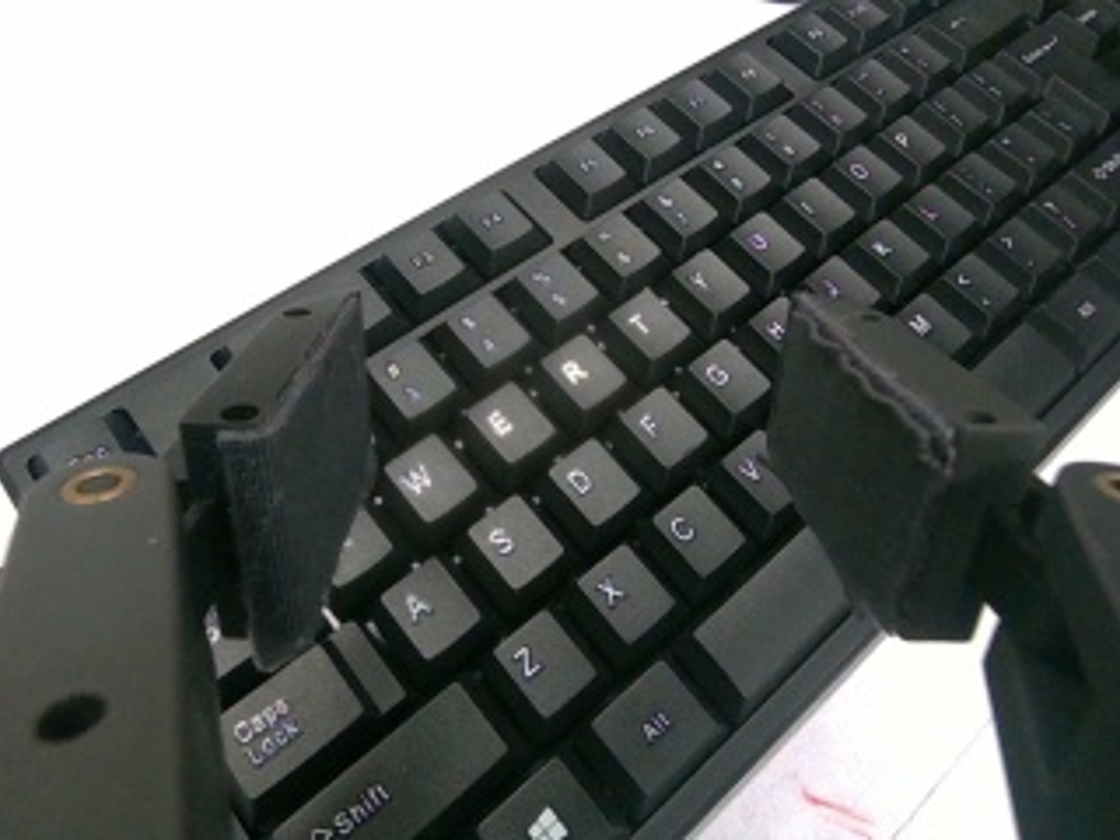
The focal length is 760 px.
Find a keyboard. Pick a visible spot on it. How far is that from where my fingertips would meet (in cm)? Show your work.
Where the fingertips would meet: pixel (555, 387), depth ≈ 10.8 cm
Keyboard: pixel (967, 166), depth ≈ 18.9 cm
Forward = object depth - fingertip depth = 18.9 - 10.8 = 8.1 cm
Right of the fingertips ≈ 10.7 cm
Down from the fingertips ≈ -5.9 cm
Total distance = sqrt(forward^2 + right^2 + down^2) = sqrt(8.1^2 + 10.7^2 + (-5.9)^2) = 14.7 cm
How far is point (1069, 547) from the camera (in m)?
0.07
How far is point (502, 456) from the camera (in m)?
0.14
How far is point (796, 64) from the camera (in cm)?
20.6
